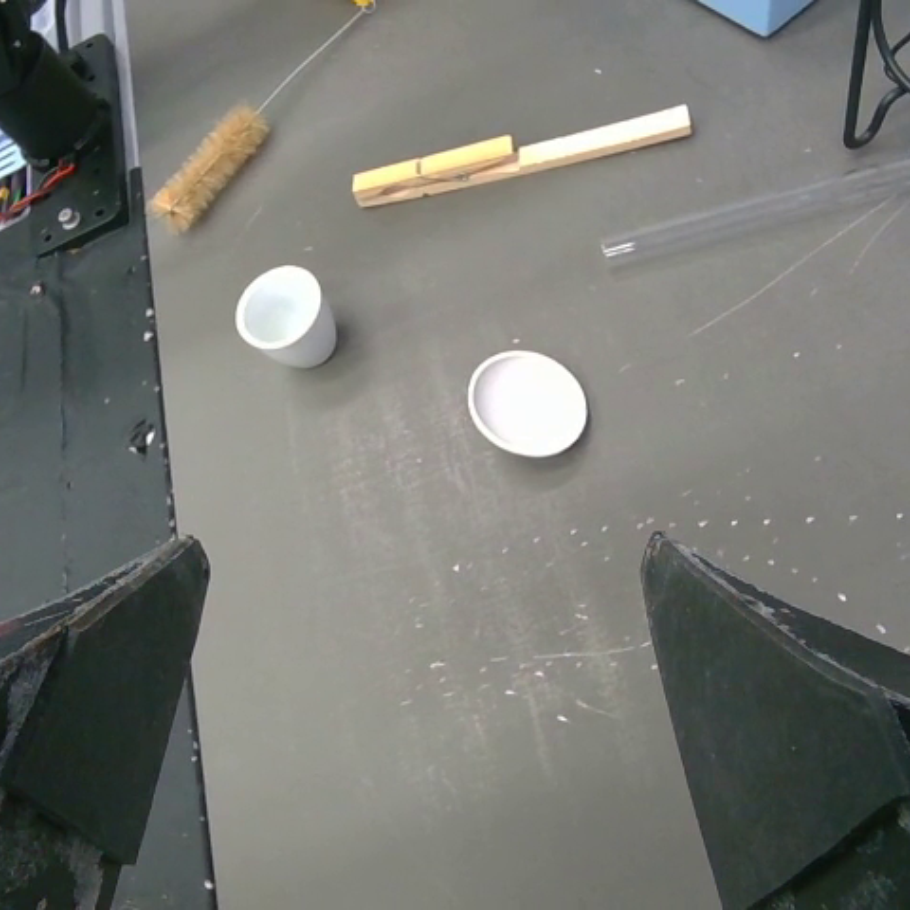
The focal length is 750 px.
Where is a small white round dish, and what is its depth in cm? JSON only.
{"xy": [527, 406], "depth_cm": 32.8}
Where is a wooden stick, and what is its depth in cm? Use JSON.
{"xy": [482, 162], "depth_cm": 38.2}
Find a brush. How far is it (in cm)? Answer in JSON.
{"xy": [186, 198], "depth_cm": 44.1}
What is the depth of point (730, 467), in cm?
30.0
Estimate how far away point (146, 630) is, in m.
0.120
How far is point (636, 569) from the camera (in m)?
0.297
